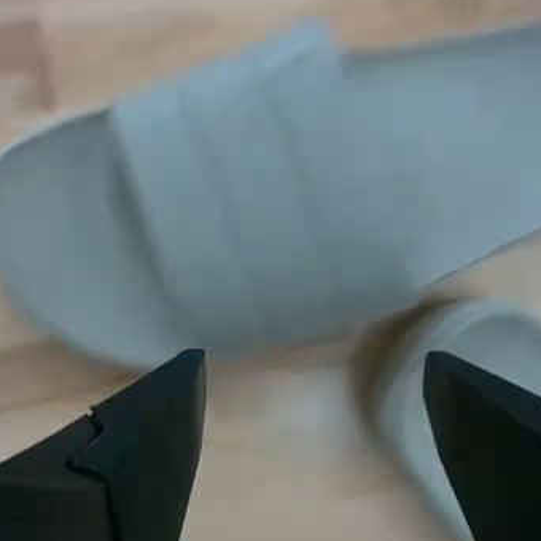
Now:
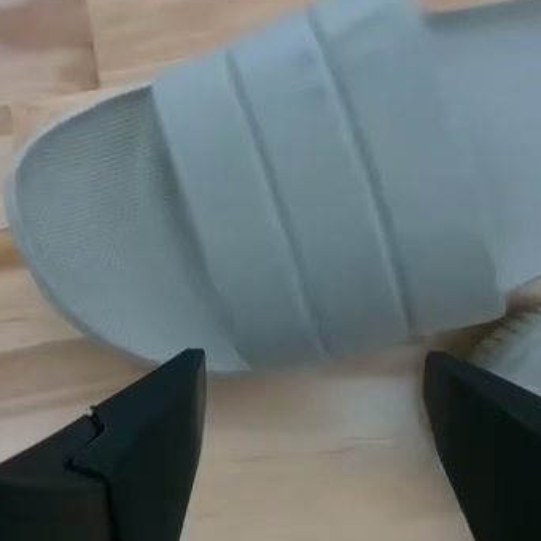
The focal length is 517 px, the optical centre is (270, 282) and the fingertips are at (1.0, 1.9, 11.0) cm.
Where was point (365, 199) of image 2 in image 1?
[302, 208]
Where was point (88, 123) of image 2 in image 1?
[49, 141]
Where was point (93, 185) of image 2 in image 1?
[52, 198]
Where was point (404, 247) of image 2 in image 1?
[336, 248]
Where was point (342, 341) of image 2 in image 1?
[286, 331]
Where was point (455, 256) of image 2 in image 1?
[374, 256]
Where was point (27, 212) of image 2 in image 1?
out of view
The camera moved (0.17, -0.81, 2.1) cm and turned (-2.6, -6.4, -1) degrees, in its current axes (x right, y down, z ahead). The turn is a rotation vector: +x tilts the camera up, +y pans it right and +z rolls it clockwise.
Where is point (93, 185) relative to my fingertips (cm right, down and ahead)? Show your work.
In image 1: (52, 198)
Lens distortion: small
Without the rotation = (52, 198) rotated by (2.6, 6.4, 1) degrees = (117, 174)
Shift in x = 117 − 93 = 24 px
Pixels from centre = 117 − 270 = -153 px
Depth = (focal length × move right − pixels from centre × move ahead) / shift = (517 × 0.17 − (-153) × 2.1) / 24 = (87.89 − (-321.3)) / 24 = 409.19 / 24 = 17.0 cm
Right of the camera = (x − centre x) × depth / focal length = (93 − 270) × 17.0 / 517 = -5.8 cm
Down from the camera = (y − centre y) × depth / focal length = (185 − 282) × 17.0 / 517 = -3.2 cm
From the fingertips = (right, down, depth) − fingertips = (-5.8, -3.2, 17.0) − (1.0, 1.9, 11.0) = (-6.8, -5.1, 6.0) cm
Between the fingers? no
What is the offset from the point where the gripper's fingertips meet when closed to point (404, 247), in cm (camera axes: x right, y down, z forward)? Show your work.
In image 1: (336, 248)
Lens distortion: small
Without the rotation = (336, 248) rotated by (2.6, 6.4, 1) degrees = (397, 225)
Shift in y = 225 − 247 = -22 px
Pixels from centre = 225 − 282 = -57 px
Depth = (focal length × move down − pixels from centre × move ahead) / shift = (517 × (-0.81) − (-57) × 2.1) / (-22) = (-418.77 − (-119.7)) / (-22) = -299.07 / (-22) = 13.6 cm
Right of the camera = (x − centre x) × depth / focal length = (404 − 270) × 13.6 / 517 = 3.5 cm
Down from the camera = (y − centre y) × depth / focal length = (247 − 282) × 13.6 / 517 = -0.9 cm
From the fingertips = (right, down, depth) − fingertips = (3.5, -0.9, 13.6) − (1.0, 1.9, 11.0) = (2.5, -2.8, 2.6) cm
Between the fingers? no
